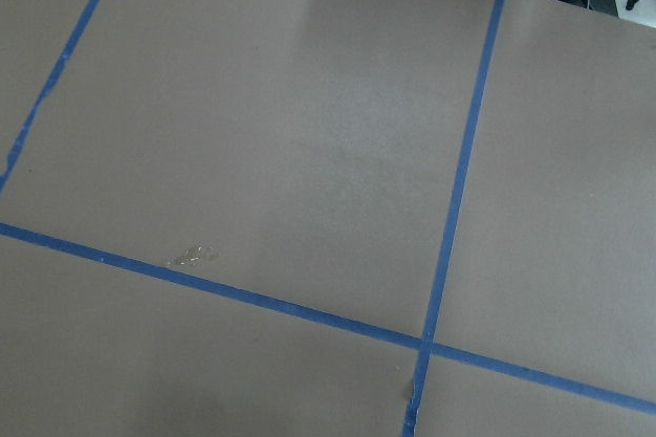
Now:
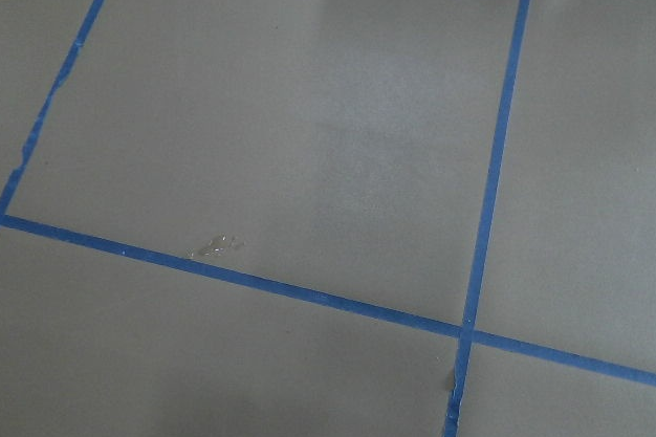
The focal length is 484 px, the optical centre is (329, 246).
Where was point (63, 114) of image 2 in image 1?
[48, 124]
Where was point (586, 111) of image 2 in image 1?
[546, 139]
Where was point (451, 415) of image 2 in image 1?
[408, 423]
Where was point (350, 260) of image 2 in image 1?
[319, 273]
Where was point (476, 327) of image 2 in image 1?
[435, 340]
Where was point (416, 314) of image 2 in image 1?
[379, 326]
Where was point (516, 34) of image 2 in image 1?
[483, 63]
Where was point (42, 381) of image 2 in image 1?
[18, 382]
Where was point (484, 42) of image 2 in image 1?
[453, 70]
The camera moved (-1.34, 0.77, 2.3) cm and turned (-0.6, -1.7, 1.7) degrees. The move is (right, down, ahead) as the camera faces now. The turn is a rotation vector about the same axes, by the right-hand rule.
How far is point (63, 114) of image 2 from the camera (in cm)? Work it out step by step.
Same point in image 1: (48, 124)
Lens distortion: small
Corrected for the turn = (48, 124) rotated by (0.6, 1.7, -1.7) degrees = (63, 129)
Disparity in y = 129 − 114 = 15 px
Pixels from centre = 129 − 246 = -117 px
Depth = (focal length × move down − pixels from centre × move ahead) / disparity = (484 × 0.77 − (-117) × 2.3) / 15 = (372.68 − (-269.1)) / 15 = 641.78 / 15 = 42.8 cm
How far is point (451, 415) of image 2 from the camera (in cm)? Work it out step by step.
Same point in image 1: (408, 423)
Lens distortion: small
Corrected for the turn = (408, 423) rotated by (0.6, 1.7, -1.7) degrees = (428, 416)
Disparity in x = 428 − 451 = -23 px
Pixels from centre = 428 − 329 = 99 px
Depth = (focal length × move right − pixels from centre × move ahead) / disparity = (484 × (-1.34) − 99 × 2.3) / (-23) = (-648.56 − 227.7) / (-23) = -876.26 / (-23) = 38.1 cm
